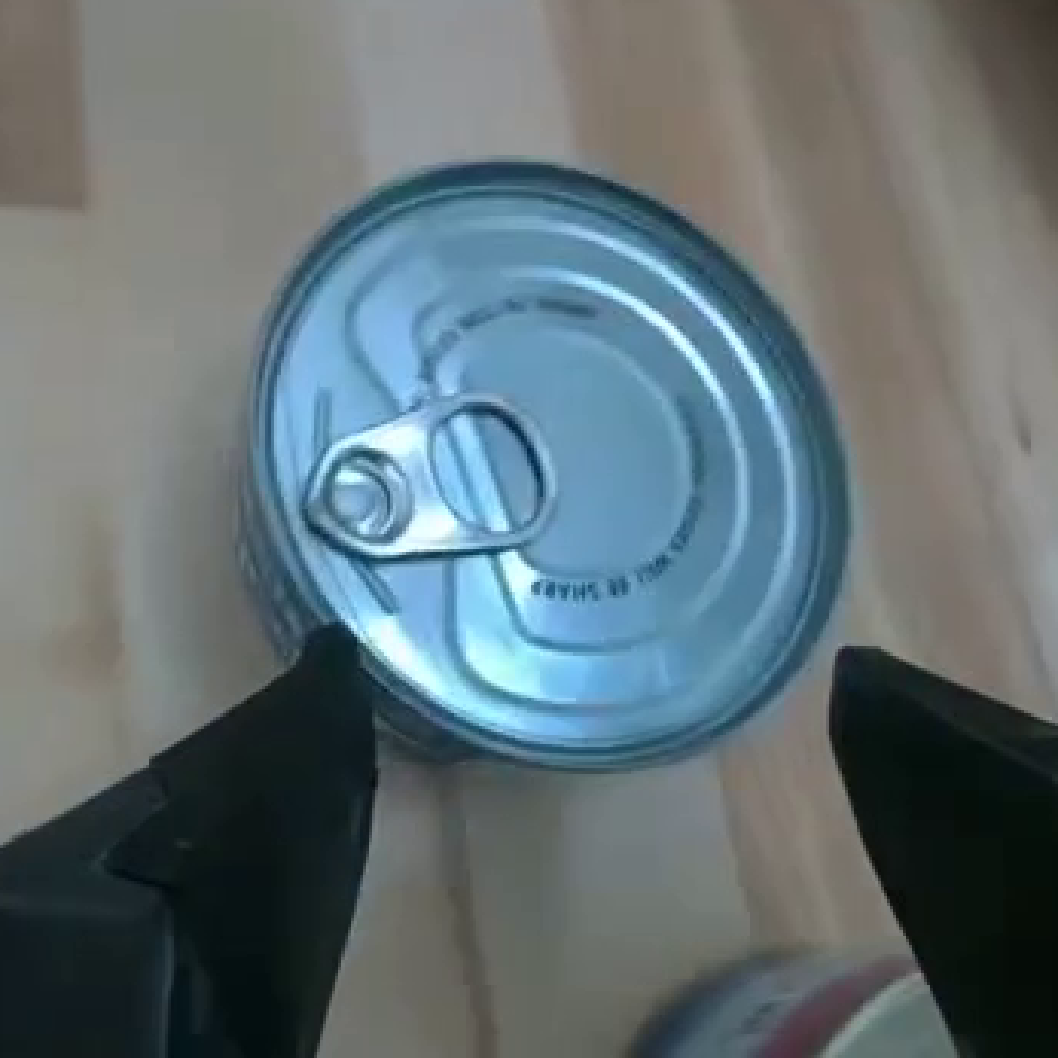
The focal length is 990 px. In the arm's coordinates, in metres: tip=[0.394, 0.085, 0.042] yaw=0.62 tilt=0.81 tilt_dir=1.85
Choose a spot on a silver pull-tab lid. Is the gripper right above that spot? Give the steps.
Silver pull-tab lid: pixel (544, 510)
Spot straight below the gripper: (589, 701)
Error right in the image ≈ -0.007 m
Error up in the image ≈ 0.022 m
Image right, in the arm's axes = (cos(yaw), sin(yaw)) = (cos(0.62), sin(0.62)) = (0.814, 0.581)
Image up, in the arm's axes = (-sin(yaw), cos(yaw)) = (-0.581, 0.814)
Move = error right * image right + error up * image up = -0.007 * (0.814, 0.581) + 0.022 * (-0.581, 0.814) = (-0.018, 0.014) m
Goal = tip + move = (0.394, 0.085) + (-0.018, 0.014) = (0.376, 0.099) m
Length of the move = sqrt((-0.018)^2 + 0.014^2) = 0.023 m
Lined up (within 0.02 m)? 0.023 >= 0.02, so no
